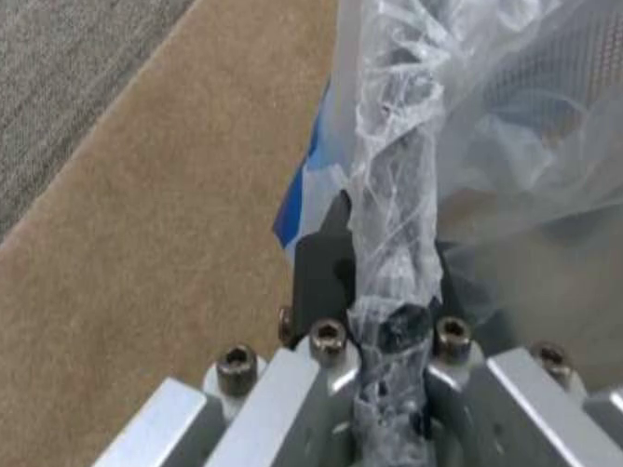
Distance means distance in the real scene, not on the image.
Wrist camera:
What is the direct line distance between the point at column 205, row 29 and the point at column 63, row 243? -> roughly 24.5 cm
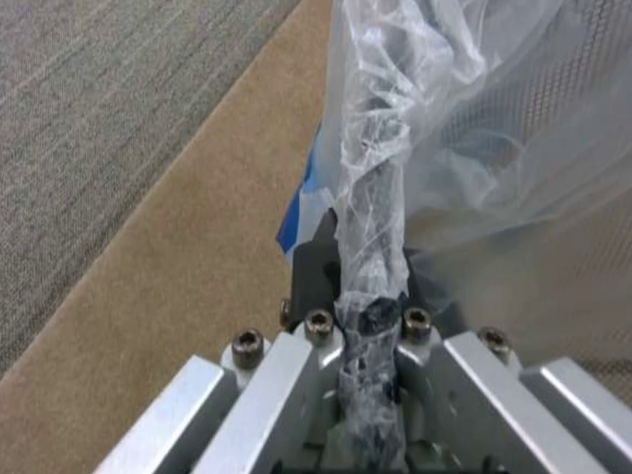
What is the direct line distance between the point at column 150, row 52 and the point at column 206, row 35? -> roughly 10.0 cm
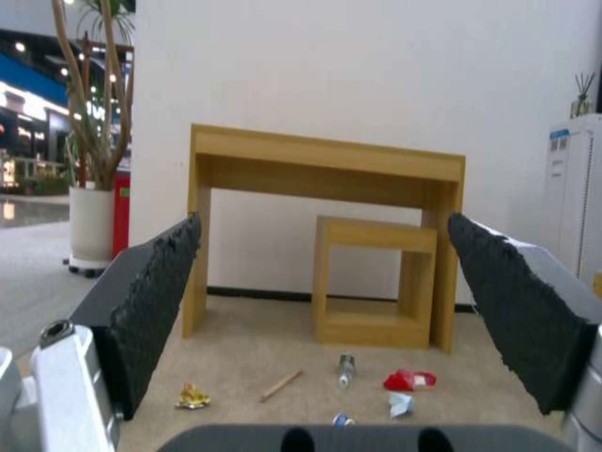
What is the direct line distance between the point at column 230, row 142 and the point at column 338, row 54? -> roughly 99.6 cm
